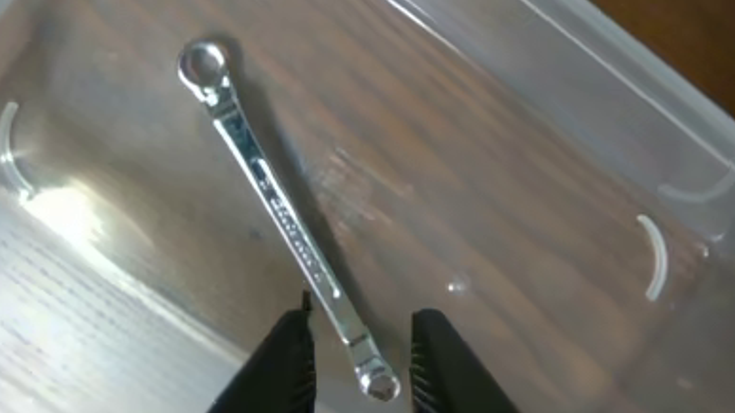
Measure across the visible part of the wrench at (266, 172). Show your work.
Physical size ≈ 17.5 cm
Opposite edges: (192, 44), (396, 397)
Apparent size = √((396 - 192)² + (397 - 44)²) = 408 px
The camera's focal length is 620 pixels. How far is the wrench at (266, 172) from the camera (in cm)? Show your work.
Distance = focal length · physical size / apparent size = 620 · 17.5 / 408 = 26.6 cm
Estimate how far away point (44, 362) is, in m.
0.257
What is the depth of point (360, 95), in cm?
25.6
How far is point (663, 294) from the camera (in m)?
0.276
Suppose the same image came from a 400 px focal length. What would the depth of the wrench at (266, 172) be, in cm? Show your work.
Distance = focal length · physical size / apparent size = 400 · 17.5 / 408 = 17.2 cm
